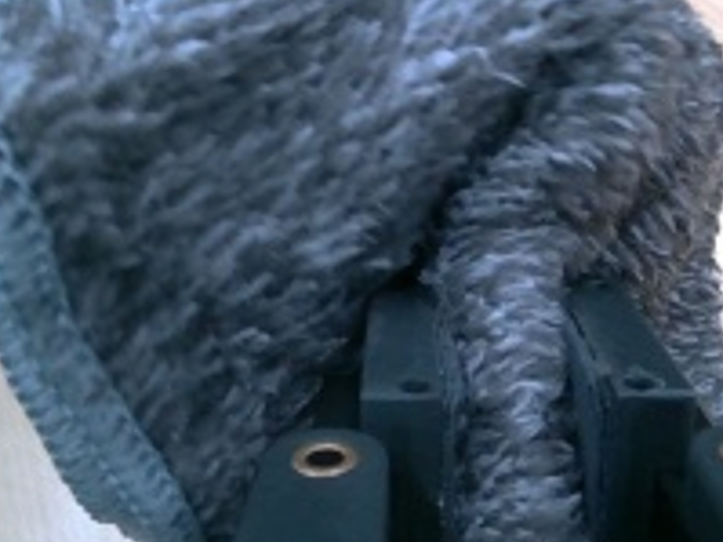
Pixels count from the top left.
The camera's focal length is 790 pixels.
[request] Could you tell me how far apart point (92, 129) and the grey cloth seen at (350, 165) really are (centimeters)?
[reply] 2.6cm
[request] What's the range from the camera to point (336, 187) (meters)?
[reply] 0.085m
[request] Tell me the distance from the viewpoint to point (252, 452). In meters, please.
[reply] 0.089m
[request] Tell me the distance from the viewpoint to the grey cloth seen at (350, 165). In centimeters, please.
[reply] 8.5cm
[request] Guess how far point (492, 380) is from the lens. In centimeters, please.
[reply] 8.3cm
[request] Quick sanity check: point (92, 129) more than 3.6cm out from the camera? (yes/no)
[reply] yes
